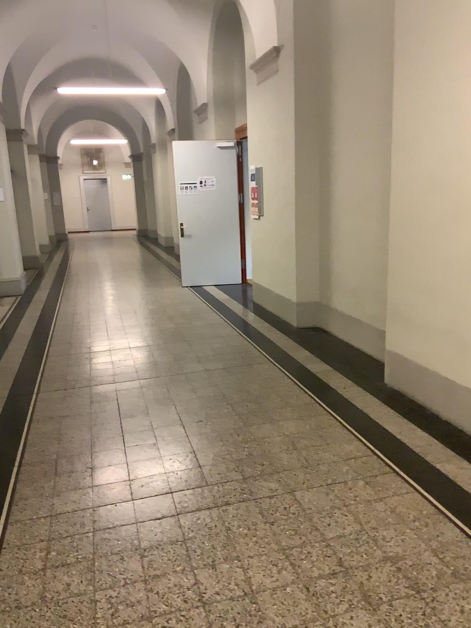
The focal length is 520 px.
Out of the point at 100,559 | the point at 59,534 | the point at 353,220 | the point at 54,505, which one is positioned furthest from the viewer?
the point at 353,220

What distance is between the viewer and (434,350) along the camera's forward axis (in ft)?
11.5

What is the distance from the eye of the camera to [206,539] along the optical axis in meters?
2.36

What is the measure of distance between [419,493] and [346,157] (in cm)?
329

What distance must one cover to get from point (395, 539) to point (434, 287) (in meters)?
1.73

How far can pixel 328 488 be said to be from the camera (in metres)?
2.72

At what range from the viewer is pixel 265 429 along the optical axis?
11.2ft

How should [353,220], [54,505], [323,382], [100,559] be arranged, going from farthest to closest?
[353,220] > [323,382] > [54,505] > [100,559]

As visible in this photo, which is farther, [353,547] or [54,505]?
[54,505]

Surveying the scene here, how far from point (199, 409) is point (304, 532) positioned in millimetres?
1521

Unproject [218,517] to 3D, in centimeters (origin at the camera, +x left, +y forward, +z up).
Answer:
(8, 251, -102)

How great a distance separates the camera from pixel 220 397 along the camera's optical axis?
397 centimetres

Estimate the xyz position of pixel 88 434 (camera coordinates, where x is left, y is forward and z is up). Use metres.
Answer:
(0.96, 3.43, -0.84)

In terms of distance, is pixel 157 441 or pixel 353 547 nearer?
pixel 353 547

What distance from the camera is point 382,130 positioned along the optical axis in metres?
4.36

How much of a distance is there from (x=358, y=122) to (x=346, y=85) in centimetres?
41

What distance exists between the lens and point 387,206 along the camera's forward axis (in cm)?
419

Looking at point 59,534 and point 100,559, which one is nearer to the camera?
point 100,559

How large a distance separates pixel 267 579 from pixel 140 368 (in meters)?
2.81

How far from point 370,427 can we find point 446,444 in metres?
0.47

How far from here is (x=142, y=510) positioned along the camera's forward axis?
2582mm

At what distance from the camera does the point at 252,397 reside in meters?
3.94

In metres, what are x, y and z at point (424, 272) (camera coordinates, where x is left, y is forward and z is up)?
(-1.29, 3.53, 0.24)
